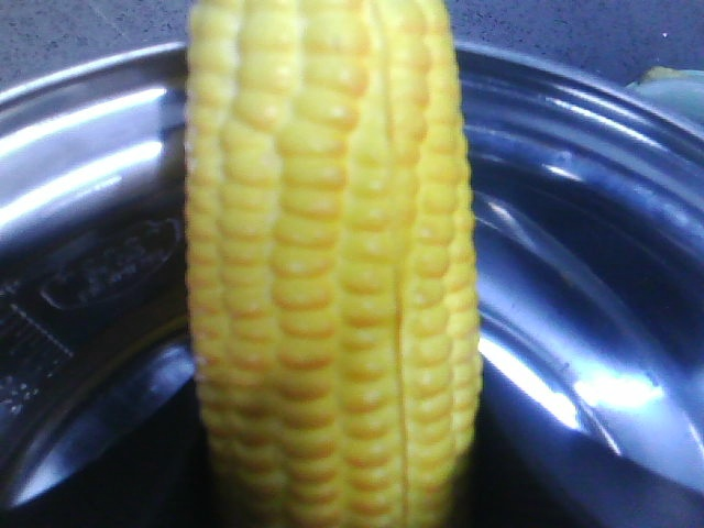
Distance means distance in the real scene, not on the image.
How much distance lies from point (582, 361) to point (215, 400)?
111 mm

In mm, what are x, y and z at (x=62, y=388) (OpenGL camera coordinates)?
(-67, -36, -134)

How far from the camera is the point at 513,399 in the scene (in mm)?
94

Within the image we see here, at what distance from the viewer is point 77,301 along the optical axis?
0.125 metres

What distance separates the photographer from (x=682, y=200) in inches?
4.84

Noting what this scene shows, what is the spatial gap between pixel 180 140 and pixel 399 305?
60 mm

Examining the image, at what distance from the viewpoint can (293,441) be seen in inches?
3.22

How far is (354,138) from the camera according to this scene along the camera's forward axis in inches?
3.01

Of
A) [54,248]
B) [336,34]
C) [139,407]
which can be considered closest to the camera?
[336,34]

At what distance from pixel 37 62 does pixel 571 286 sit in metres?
0.237

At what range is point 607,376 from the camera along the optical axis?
151 mm

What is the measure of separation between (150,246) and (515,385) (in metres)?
0.099

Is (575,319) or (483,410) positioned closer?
(483,410)

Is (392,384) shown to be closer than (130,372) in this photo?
Yes

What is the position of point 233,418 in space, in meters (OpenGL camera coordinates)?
(-0.016, -0.027, -0.084)

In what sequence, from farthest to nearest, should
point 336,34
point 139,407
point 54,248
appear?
point 139,407 > point 54,248 > point 336,34

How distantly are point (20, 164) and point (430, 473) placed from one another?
89 millimetres

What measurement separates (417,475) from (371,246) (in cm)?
3.7

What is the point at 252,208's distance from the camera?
0.077m

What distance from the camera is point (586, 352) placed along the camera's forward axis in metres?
0.152

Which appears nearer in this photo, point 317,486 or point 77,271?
point 317,486

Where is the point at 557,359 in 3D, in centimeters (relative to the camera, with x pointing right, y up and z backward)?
(6.2, -3.3, -15.5)

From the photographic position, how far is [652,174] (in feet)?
0.403
